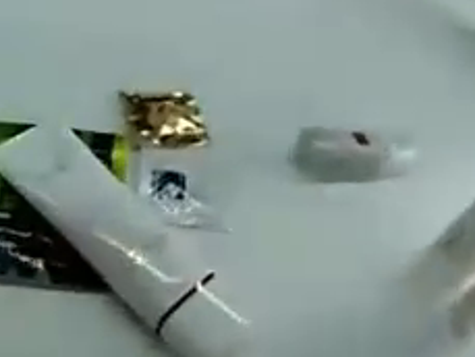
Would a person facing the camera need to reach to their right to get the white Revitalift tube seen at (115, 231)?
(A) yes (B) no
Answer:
A
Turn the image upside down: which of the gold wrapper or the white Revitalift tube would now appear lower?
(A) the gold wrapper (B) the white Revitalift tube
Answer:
A
